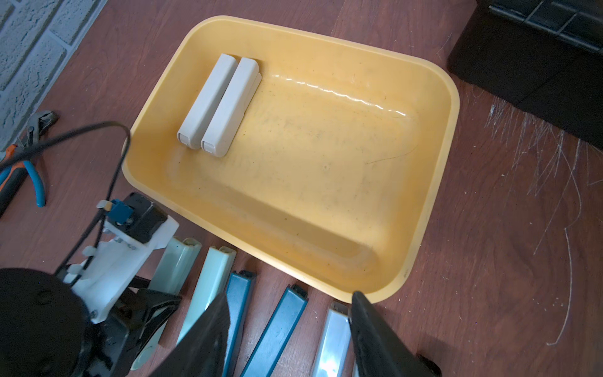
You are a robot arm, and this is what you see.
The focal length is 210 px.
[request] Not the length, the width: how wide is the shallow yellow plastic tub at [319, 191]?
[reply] Best guess: 352 millimetres.
